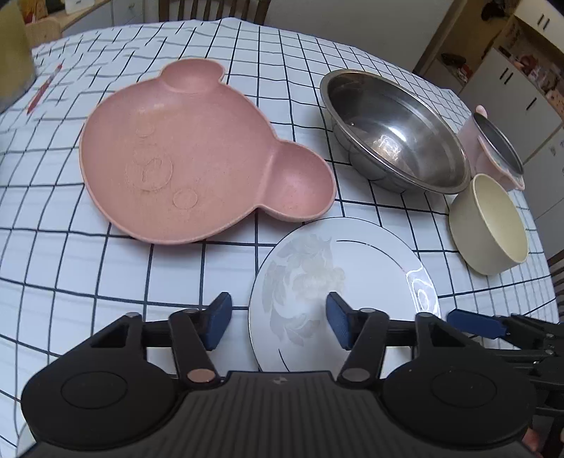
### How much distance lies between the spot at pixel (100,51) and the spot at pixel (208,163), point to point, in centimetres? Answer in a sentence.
The segment joining the spot at pixel (100,51) and the spot at pixel (208,163) has a length of 34.1 cm.

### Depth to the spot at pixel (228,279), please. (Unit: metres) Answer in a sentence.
From the viewpoint of this photo, the spot at pixel (228,279) is 0.177 m away.

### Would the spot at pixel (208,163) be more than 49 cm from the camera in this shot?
Nope.

